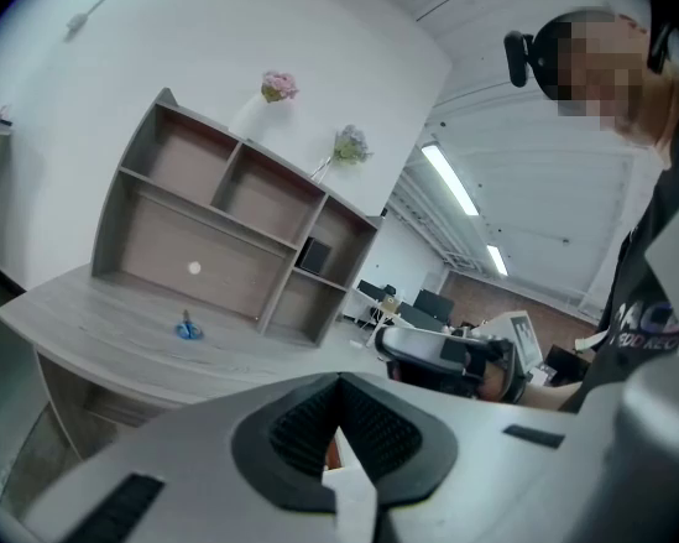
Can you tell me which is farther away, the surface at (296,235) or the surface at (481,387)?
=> surface at (296,235)
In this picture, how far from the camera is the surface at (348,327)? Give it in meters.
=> 3.16
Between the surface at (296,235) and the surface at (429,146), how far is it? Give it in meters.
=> 1.47
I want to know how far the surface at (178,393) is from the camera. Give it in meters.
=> 0.22
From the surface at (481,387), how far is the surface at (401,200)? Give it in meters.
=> 3.41
